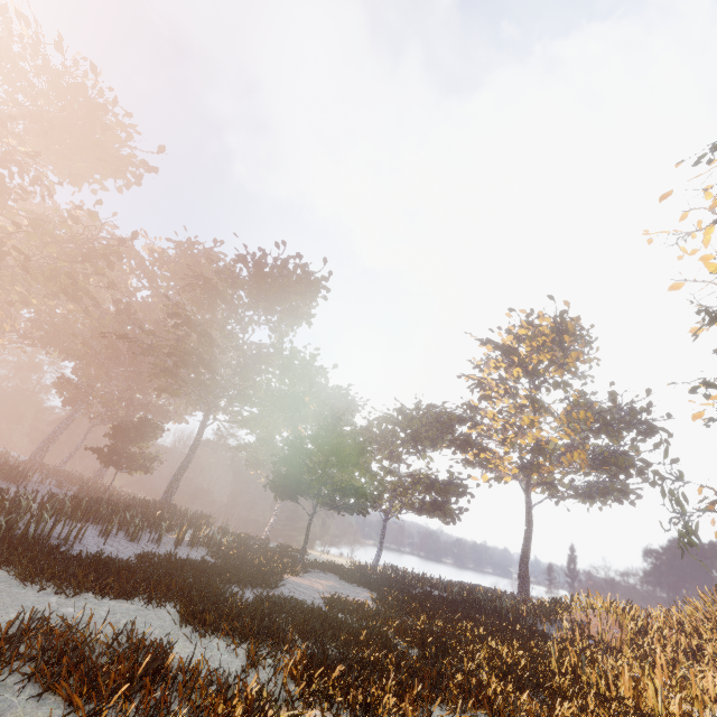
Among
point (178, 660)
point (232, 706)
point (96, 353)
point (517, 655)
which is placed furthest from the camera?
point (96, 353)

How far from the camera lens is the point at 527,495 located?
40.2 m

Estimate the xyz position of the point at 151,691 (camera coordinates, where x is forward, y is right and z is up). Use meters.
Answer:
(4.62, -2.66, -4.30)

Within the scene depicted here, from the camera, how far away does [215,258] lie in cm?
5238

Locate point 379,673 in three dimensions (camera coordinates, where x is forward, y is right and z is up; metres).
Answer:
(7.29, 0.42, -6.42)

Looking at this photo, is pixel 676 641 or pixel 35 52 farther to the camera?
pixel 35 52

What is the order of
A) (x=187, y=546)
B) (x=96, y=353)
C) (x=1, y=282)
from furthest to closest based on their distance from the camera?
(x=96, y=353) > (x=1, y=282) > (x=187, y=546)

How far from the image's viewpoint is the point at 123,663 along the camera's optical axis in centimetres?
512

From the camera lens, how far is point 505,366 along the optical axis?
43562 millimetres

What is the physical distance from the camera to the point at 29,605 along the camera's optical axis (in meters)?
7.23

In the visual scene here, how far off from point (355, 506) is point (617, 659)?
13.6m

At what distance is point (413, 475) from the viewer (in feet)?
144

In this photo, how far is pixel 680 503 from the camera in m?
21.1

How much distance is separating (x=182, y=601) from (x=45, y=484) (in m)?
34.4

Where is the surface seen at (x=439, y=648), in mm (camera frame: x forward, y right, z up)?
(10586, 2398, -8551)

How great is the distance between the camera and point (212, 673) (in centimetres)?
631

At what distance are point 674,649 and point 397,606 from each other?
1433cm

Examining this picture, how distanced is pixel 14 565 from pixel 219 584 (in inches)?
218

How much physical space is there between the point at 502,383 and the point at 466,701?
3975cm

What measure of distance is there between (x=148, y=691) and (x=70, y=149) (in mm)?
44694

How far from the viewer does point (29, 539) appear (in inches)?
439

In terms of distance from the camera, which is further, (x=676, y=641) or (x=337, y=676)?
(x=676, y=641)

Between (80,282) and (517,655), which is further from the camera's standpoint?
(80,282)
